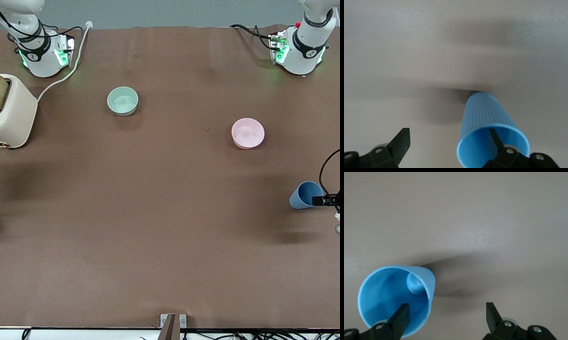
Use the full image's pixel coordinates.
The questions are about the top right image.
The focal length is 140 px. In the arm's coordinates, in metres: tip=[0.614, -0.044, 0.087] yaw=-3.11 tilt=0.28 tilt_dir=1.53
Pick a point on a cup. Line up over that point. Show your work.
Cup: pixel (487, 115)
Spot straight below the gripper: (452, 102)
Gap right in the picture ≈ 0.045 m
Gap up in the picture ≈ 0.031 m, after correcting for the viewing angle (in raw pixels, the point is below the landing spot)
Picture right, in the arm's axes = (cos(yaw), sin(yaw)) = (cos(-3.11), sin(-3.11)) = (-1.000, -0.032)
Picture up, in the arm's axes = (-sin(yaw), cos(yaw)) = (0.032, -1.000)
Move = gap right × picture right + gap up × picture up = 0.045 × (-1.000, -0.032) + 0.031 × (0.032, -1.000) = (-0.044, -0.032) m
New position = tip + move = (0.614, -0.044) + (-0.044, -0.032) = (0.570, -0.076) m
Distance to move = √((-0.044)² + (-0.032)²) = 0.054 m
Lined up before the move (within 0.02 m)? 0.054 ≥ 0.02, so no
